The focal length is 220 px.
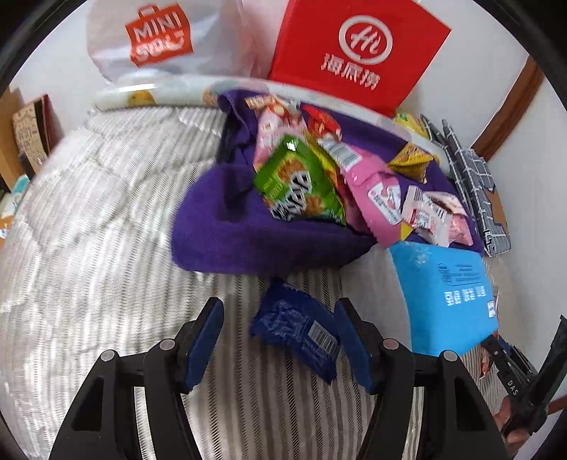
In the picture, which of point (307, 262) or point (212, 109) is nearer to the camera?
point (307, 262)

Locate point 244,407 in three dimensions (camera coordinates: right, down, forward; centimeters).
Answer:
(-2.1, 9.4, 10.1)

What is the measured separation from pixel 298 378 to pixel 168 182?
0.591ft

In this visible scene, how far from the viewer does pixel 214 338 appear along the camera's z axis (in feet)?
0.31

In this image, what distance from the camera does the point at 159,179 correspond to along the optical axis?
163mm

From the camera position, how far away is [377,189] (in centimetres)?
12.7

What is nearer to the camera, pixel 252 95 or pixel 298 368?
pixel 298 368

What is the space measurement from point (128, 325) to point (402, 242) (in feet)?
0.58

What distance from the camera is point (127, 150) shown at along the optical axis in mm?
171

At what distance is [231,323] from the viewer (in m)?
0.13

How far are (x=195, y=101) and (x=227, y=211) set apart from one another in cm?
20.1

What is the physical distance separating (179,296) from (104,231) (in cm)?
8.4

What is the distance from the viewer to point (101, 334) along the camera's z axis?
95mm

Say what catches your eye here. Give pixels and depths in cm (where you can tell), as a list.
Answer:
- blue tissue pack (447, 297): 10.4 cm
- white plastic bag (160, 39)
- green packet (301, 180): 13.4 cm
- dark blue snack packet (298, 329): 11.2 cm
- red paper bag (358, 53)
- purple cloth (227, 226): 11.4 cm

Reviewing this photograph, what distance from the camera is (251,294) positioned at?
0.454 feet

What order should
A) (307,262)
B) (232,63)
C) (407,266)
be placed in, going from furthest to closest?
(232,63) → (307,262) → (407,266)

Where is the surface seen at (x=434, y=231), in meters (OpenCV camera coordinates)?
(0.167, -0.016, 0.192)

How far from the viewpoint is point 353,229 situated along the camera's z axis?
15.9cm
